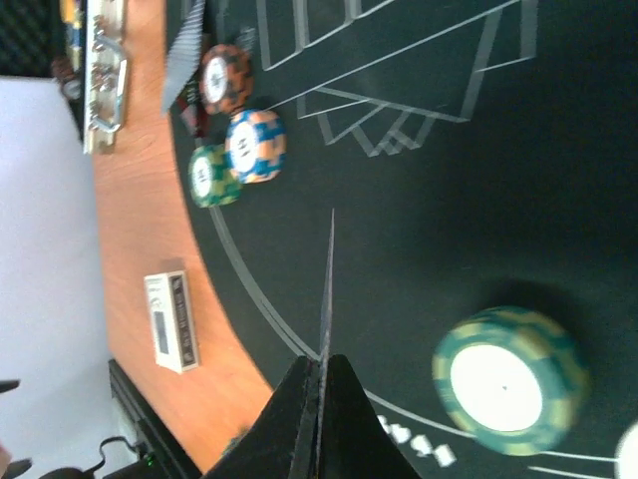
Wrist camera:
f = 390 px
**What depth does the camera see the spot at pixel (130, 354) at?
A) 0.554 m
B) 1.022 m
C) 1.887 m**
A

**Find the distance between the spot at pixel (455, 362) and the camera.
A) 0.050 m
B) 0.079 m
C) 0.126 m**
C

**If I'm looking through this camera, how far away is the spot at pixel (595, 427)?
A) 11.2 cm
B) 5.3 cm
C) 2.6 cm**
A

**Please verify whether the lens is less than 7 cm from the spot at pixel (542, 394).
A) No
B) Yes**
A

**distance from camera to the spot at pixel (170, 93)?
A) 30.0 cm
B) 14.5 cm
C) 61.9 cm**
A

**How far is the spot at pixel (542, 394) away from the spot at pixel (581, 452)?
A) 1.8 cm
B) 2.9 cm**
B

